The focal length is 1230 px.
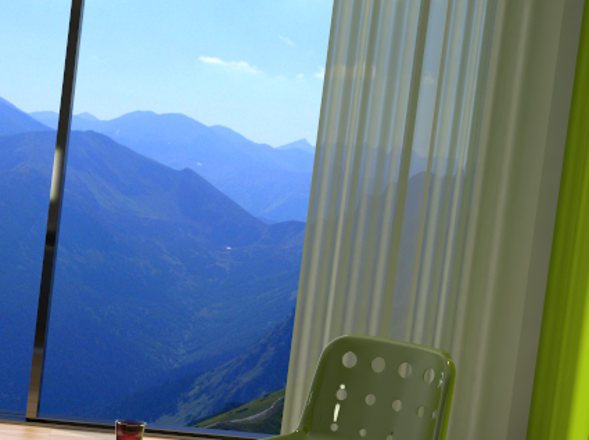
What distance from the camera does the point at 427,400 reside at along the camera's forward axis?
349 cm

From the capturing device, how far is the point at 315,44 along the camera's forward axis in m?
11.6

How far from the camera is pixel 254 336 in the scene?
11707mm

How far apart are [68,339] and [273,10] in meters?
3.61

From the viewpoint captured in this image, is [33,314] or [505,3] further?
[33,314]

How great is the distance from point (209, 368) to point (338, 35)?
22.2ft

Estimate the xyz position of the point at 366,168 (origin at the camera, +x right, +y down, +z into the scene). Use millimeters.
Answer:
(319, -228, 5416)

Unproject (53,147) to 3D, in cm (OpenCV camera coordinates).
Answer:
(-218, -65, 1151)

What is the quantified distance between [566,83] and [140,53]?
21.8 feet

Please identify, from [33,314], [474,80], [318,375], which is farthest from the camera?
[33,314]

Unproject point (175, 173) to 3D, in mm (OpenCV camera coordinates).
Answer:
(-1098, -428, 11660)

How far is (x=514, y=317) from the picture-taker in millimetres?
5453

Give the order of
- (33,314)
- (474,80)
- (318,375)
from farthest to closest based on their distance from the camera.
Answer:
(33,314)
(474,80)
(318,375)

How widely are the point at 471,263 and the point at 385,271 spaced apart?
1.28 ft

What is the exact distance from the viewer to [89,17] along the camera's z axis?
1152cm

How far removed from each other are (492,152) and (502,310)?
71cm

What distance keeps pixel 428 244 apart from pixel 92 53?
6.75m

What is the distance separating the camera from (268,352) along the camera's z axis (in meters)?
11.7

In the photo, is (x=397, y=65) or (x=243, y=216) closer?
(x=397, y=65)

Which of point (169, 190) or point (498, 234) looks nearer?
point (498, 234)

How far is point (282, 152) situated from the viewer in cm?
1167

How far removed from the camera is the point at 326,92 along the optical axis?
541 centimetres

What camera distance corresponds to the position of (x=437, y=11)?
540cm
